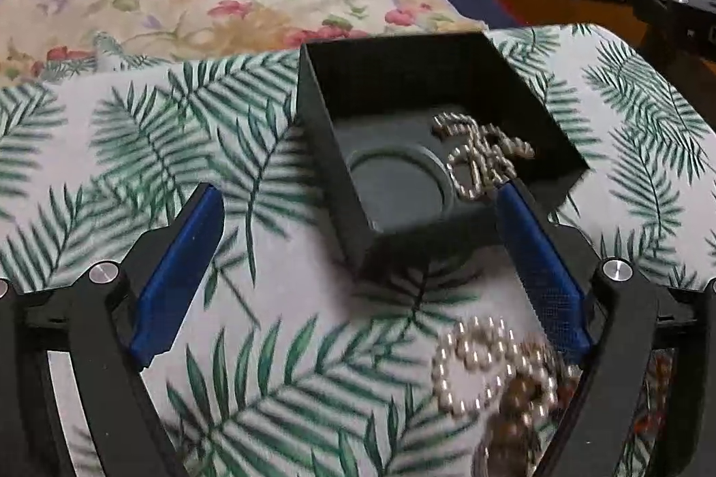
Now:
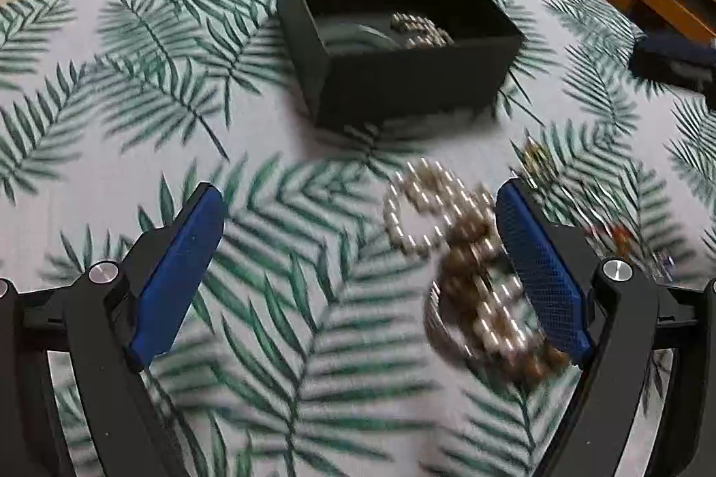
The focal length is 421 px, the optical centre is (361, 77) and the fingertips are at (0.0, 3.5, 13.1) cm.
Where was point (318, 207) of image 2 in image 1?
[362, 376]
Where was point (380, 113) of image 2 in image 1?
[425, 254]
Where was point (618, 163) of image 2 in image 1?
[663, 273]
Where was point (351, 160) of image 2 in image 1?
[395, 318]
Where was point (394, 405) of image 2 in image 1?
out of view
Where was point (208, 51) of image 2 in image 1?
[221, 175]
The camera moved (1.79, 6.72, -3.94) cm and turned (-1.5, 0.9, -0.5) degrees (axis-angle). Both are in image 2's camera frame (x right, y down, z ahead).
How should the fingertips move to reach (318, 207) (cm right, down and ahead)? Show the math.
Same point in image 1: (362, 376)
Lens distortion: too large to triangulate
Estimated depth ≈ 19.6 cm
Right of the camera ≈ -2.1 cm
Down from the camera ≈ 6.3 cm
Offset = (right, down, depth) − fingertips = (-2.1, 6.3, 19.6) − (0.0, 3.5, 13.1) = (-2.1, 2.8, 6.5) cm
Between the fingers? no
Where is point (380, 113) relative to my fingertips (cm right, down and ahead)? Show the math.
Same point in image 1: (425, 254)
Lens distortion: too large to triangulate
Estimated depth ≈ 24.0 cm
Right of the camera = (x − centre x) × depth ÷ focal length = (380 − 361) × 24.0 ÷ 421 = 1.1 cm
Down from the camera = (y − centre y) × depth ÷ focal length = (113 − 77) × 24.0 ÷ 421 = 2.1 cm
Offset = (right, down, depth) − fingertips = (1.1, 2.1, 24.0) − (0.0, 3.5, 13.1) = (1.1, -1.4, 10.9) cm
Between the fingers? no
